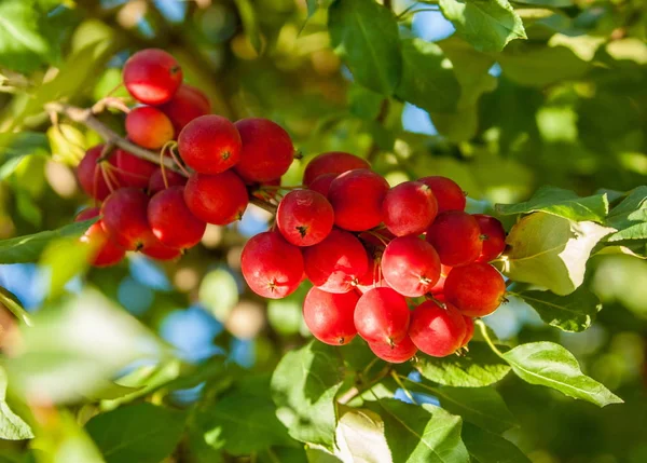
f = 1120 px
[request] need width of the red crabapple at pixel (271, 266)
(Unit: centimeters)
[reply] 2.3
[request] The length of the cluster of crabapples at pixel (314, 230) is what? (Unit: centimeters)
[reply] 15.6
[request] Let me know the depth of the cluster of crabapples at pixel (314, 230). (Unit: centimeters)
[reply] 39.0
